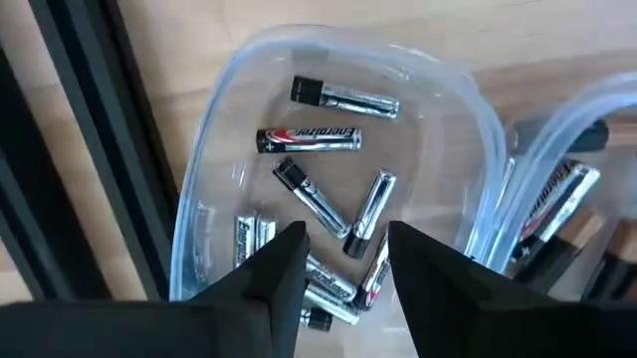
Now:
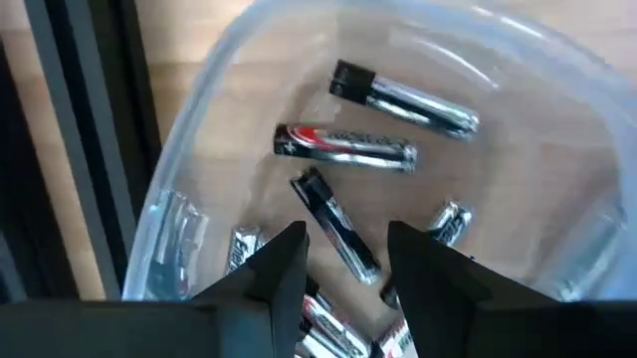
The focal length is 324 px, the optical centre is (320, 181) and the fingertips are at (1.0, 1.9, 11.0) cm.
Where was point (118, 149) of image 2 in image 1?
[137, 167]
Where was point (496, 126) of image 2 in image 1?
[411, 106]
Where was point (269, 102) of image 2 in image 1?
[249, 114]
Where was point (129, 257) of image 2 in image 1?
[170, 261]
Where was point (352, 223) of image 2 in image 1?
[324, 196]
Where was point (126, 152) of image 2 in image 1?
[145, 168]
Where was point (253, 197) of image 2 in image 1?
[247, 188]
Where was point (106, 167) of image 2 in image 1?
[132, 182]
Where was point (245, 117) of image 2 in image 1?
[233, 128]
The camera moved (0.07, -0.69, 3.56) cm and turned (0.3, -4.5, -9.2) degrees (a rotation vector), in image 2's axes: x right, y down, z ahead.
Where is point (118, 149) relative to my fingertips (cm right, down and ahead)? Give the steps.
Match in image 1: (137, 167)
Lens distortion: small
Without the rotation = (137, 167) rotated by (-0.3, 4.5, 9.2) degrees = (173, 143)
Shift in x = 173 - 118 = 55 px
Pixels from centre = 173 - 320 = -147 px
Depth = (focal length * move right - pixels from centre * move ahead) / shift = (324 * 0.07 - (-147) * 3.56) / 55 = (22.68 - (-523.32)) / 55 = 546 / 55 = 9.9 cm
Right of the camera = (x - centre x) * depth / focal length = (118 - 320) * 9.9 / 324 = -6.2 cm
Down from the camera = (y - centre y) * depth / focal length = (149 - 181) * 9.9 / 324 = -1.0 cm
Offset = (right, down, depth) - fingertips = (-6.2, -1.0, 9.9) - (1.0, 1.9, 11.0) = (-7.2, -2.9, -1.1) cm
Between the fingers? no
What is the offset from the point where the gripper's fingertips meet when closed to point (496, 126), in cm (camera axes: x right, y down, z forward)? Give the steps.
Match in image 1: (411, 106)
Lens distortion: small
Without the rotation = (411, 106) rotated by (-0.3, 4.5, 9.2) degrees = (450, 124)
Shift in x = 450 - 496 = -46 px
Pixels from centre = 450 - 320 = 130 px
Depth = (focal length * move right - pixels from centre * move ahead) / shift = (324 * 0.07 - 130 * 3.56) / (-46) = (22.68 - 462.8) / (-46) = -440.12 / (-46) = 9.6 cm
Right of the camera = (x - centre x) * depth / focal length = (496 - 320) * 9.6 / 324 = 5.2 cm
Down from the camera = (y - centre y) * depth / focal length = (126 - 181) * 9.6 / 324 = -1.6 cm
Offset = (right, down, depth) - fingertips = (5.2, -1.6, 9.6) - (1.0, 1.9, 11.0) = (4.2, -3.5, -1.4) cm
Between the fingers? no
